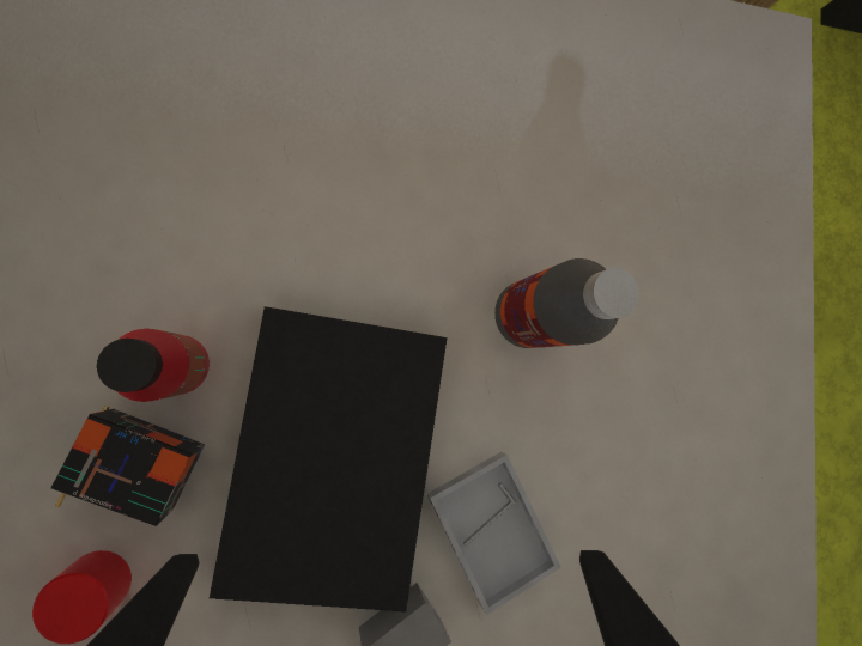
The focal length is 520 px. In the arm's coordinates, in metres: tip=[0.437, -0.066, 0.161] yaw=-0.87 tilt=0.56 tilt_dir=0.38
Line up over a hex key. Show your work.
Hex key: at (495, 516)
Where the gripper would land: (346, 431)
Gap right in the image ≈ 0.121 m
Gap up in the image ≈ -0.074 m
Image right, in the arm's axes = (cos(yaw), sin(yaw)) = (cos(-0.87), sin(-0.87)) = (0.645, -0.764)
Image up, in the arm's axes = (-sin(yaw), cos(yaw)) = (0.764, 0.645)
Move = gap right × image right + gap up × image up = 0.121 × (0.645, -0.764) + (-0.074) × (0.764, 0.645) = (0.022, -0.140) m
Target = tip + move = (0.437, -0.066) + (0.022, -0.140) = (0.459, -0.206) m
Length of the move = √(0.022² + (-0.140)²) = 0.142 m
Lined up before moving (within 0.02 m)? 0.142 ≥ 0.02, so no
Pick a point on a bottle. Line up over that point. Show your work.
Bottle: at (152, 365)
Where the gripper would land: (346, 431)
Gap right in the image ≈ -0.111 m
Gap up in the image ≈ 0.049 m
Image right, in the arm's axes = (cos(yaw), sin(yaw)) = (cos(-0.87), sin(-0.87)) = (0.645, -0.764)
Image up, in the arm's axes = (-sin(yaw), cos(yaw)) = (0.764, 0.645)
Move = gap right × image right + gap up × image up = -0.111 × (0.645, -0.764) + 0.049 × (0.764, 0.645) = (-0.034, 0.116) m
Target = tip + move = (0.437, -0.066) + (-0.034, 0.116) = (0.403, 0.050) m
Length of the move = √((-0.034)² + 0.116²) = 0.121 m
Lined up before moving (within 0.02 m)? 0.121 ≥ 0.02, so no
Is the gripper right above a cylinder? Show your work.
Cylinder: at (82, 597)
Where the gripper would land: (346, 431)
Gap right in the image ≈ -0.164 m
Gap up in the image ≈ -0.097 m
Image right, in the arm's axes = (cos(yaw), sin(yaw)) = (cos(-0.87), sin(-0.87)) = (0.645, -0.764)
Image up, in the arm's axes = (-sin(yaw), cos(yaw)) = (0.764, 0.645)
Move = gap right × image right + gap up × image up = -0.164 × (0.645, -0.764) + (-0.097) × (0.764, 0.645) = (-0.180, 0.063) m
Target = tip + move = (0.437, -0.066) + (-0.180, 0.063) = (0.257, -0.003) m
Length of the move = √((-0.180)² + 0.063²) = 0.191 m
Lined up (within 0.02 m)? 0.191 ≥ 0.02, so no
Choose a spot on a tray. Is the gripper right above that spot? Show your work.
Tray: at (502, 543)
Where the gripper would land: (346, 431)
Gap right in the image ≈ 0.128 m
Gap up in the image ≈ -0.098 m
Image right, in the arm's axes = (cos(yaw), sin(yaw)) = (cos(-0.87), sin(-0.87)) = (0.645, -0.764)
Image up, in the arm's axes = (-sin(yaw), cos(yaw)) = (0.764, 0.645)
Move = gap right × image right + gap up × image up = 0.128 × (0.645, -0.764) + (-0.098) × (0.764, 0.645) = (0.008, -0.161) m
Target = tip + move = (0.437, -0.066) + (0.008, -0.161) = (0.445, -0.227) m
Length of the move = √(0.008² + (-0.161)²) = 0.161 m
Lined up (within 0.02 m)? 0.161 ≥ 0.02, so no
